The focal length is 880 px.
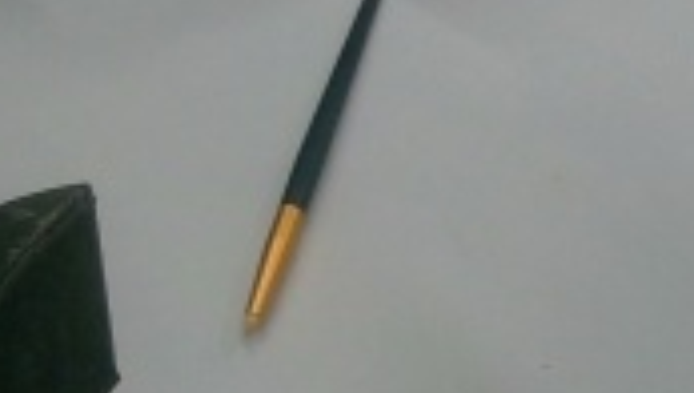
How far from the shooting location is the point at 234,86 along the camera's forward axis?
285mm

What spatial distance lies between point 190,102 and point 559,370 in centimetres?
14.9

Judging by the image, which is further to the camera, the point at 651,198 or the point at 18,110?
the point at 18,110

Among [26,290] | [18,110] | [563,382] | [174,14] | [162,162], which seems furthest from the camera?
[174,14]

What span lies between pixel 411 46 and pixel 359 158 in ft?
0.173

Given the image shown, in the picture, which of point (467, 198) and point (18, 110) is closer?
point (467, 198)

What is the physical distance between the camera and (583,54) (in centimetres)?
27.1

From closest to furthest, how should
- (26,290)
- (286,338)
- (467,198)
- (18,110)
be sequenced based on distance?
(26,290) → (286,338) → (467,198) → (18,110)

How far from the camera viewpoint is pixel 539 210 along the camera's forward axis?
0.752 ft

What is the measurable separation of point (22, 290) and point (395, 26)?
0.752 ft

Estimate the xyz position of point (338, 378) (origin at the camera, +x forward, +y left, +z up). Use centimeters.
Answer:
(20.3, 0.2, -4.3)

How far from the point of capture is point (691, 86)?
0.834 feet

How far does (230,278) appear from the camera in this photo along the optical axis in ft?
0.753

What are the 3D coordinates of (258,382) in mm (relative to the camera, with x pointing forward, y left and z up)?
(206, 21, -44)

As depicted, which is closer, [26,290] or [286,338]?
[26,290]

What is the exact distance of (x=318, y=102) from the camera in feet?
0.899

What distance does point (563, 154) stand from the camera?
24.3 centimetres

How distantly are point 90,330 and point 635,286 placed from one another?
0.149 m

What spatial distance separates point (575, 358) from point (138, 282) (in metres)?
0.115

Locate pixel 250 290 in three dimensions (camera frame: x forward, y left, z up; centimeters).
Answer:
(22.0, 2.4, -2.4)

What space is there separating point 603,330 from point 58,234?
146 mm

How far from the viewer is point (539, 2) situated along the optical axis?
293mm

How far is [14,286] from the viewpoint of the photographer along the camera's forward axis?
79 mm
